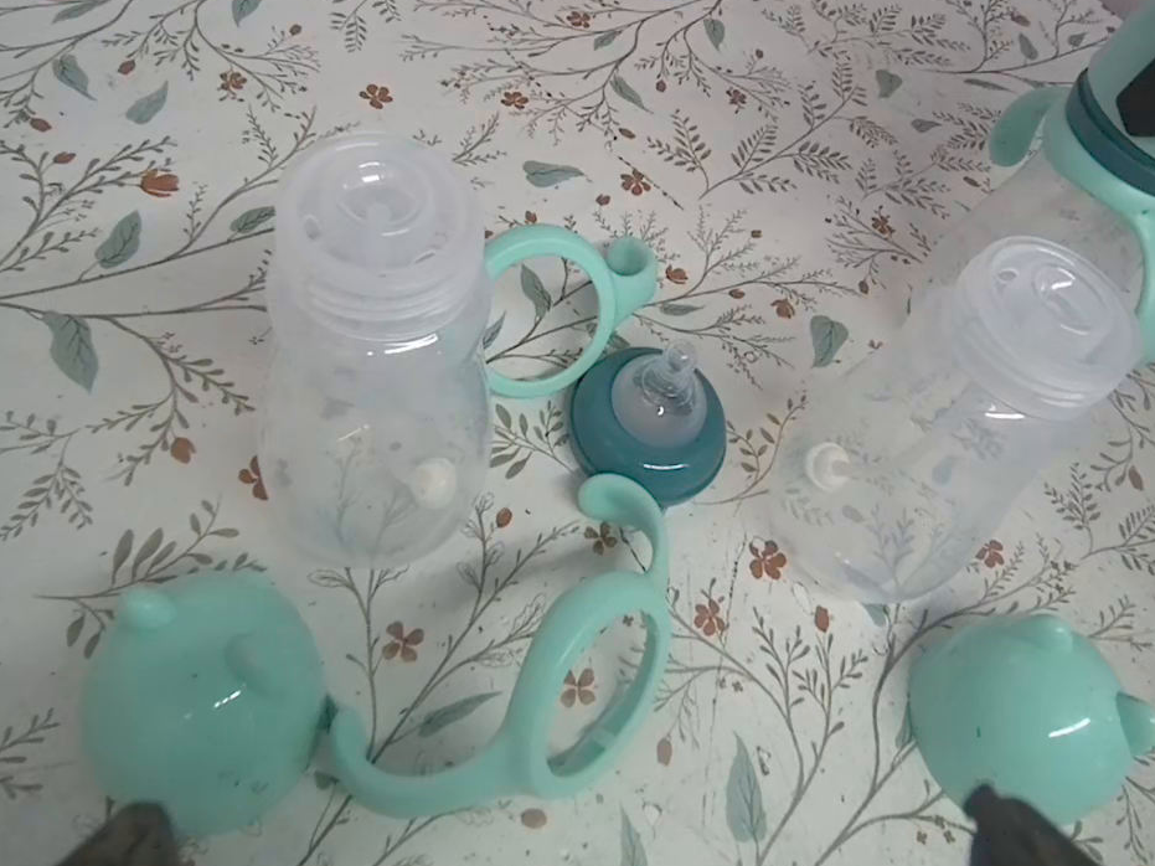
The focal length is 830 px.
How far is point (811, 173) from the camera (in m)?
0.466
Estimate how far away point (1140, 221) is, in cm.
32.3
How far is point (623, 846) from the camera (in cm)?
26.5
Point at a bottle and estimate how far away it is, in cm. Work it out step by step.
Pixel: (914, 453)
Edge pixels: (806, 570), (1094, 267)
Size in the image = √((1094 − 806)² + (570 − 267)²) = 418 px
Real size ≈ 13.9 cm
Depth = focal length × real size ÷ size in the image = 830 × 13.9 ÷ 418 = 27.6 cm
